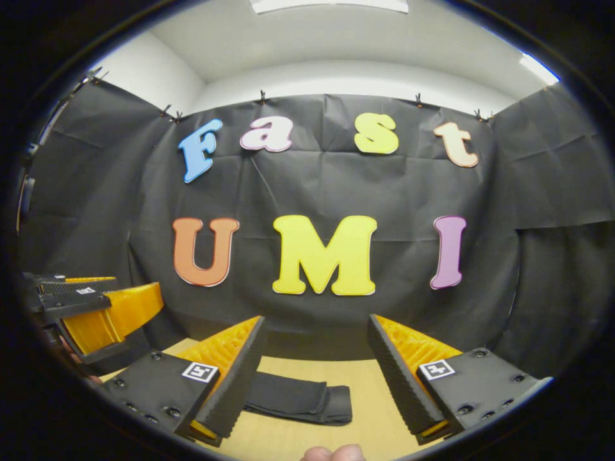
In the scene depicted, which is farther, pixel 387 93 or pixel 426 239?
pixel 387 93

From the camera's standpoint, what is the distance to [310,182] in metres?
0.82

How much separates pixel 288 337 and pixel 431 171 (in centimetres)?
105.7

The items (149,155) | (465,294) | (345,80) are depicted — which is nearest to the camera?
(465,294)

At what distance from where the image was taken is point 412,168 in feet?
2.80

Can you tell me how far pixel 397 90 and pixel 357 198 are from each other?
116.4 centimetres

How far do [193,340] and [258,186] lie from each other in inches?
34.55

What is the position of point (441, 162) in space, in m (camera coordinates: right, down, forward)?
(0.700, -0.414, 0.858)

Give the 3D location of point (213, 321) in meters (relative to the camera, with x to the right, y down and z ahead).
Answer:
(-0.388, 0.414, 0.698)

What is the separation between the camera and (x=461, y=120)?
94.4cm

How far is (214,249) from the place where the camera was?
2.526ft

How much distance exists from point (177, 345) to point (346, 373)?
2.442 ft

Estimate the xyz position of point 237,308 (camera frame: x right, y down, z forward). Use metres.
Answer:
(-0.270, 0.337, 0.708)

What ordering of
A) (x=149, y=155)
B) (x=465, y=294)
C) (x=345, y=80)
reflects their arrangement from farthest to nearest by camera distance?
(x=345, y=80) → (x=149, y=155) → (x=465, y=294)

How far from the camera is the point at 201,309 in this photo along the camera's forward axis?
71.1 centimetres

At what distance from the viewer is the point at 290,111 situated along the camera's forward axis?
38.03 inches

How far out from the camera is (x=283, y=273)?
723mm

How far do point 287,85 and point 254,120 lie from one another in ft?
1.75

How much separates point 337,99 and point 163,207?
115.3 centimetres

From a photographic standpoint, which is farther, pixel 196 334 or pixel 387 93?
pixel 387 93

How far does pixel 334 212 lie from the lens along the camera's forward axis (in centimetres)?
78.5

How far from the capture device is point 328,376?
56.7 cm

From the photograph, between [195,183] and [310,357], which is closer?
[310,357]
